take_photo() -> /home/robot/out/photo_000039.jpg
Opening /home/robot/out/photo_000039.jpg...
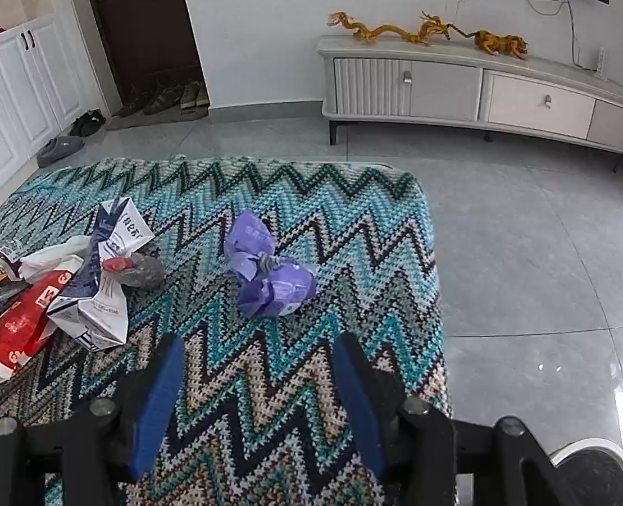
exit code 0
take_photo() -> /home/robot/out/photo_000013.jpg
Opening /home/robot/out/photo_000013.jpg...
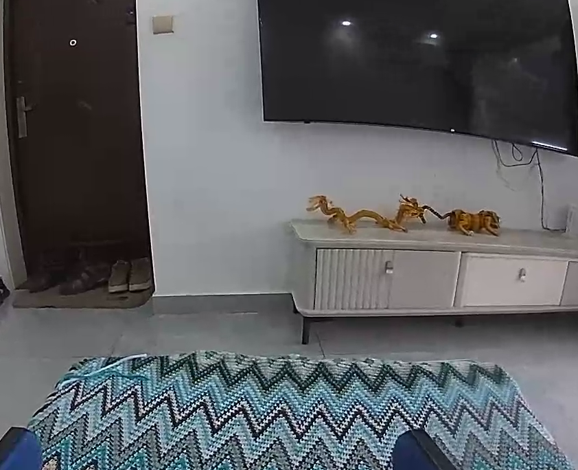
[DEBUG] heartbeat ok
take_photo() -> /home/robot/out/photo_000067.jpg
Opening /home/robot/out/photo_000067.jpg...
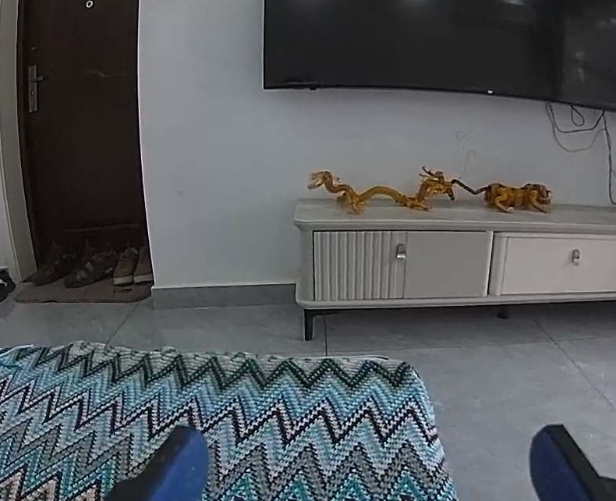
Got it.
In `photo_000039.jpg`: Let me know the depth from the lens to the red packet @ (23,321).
It's about 8 inches away.

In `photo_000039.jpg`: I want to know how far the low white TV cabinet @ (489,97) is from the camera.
44 inches or so.

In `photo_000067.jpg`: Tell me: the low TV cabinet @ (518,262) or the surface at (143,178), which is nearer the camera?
The nearer one is the low TV cabinet @ (518,262).

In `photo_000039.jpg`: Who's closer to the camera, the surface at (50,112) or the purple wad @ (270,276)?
The purple wad @ (270,276) is closest.

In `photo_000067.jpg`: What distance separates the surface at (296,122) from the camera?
I'd say 64 inches.

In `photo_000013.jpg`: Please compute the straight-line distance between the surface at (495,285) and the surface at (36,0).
My estimate is 111 inches.

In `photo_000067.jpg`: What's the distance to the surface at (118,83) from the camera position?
Looks like 86 inches.

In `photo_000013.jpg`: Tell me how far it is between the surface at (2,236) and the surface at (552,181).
Estimated: 115 inches.

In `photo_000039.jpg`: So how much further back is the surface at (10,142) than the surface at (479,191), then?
By about 8 inches.

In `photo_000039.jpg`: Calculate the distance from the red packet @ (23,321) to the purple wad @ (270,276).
About 8 inches apart.

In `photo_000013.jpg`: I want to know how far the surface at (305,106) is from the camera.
Depth: 62 inches.

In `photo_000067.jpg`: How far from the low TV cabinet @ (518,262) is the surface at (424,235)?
Roughly 14 inches in a straight line.

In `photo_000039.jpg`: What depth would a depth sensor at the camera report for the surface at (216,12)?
That's 48 inches.

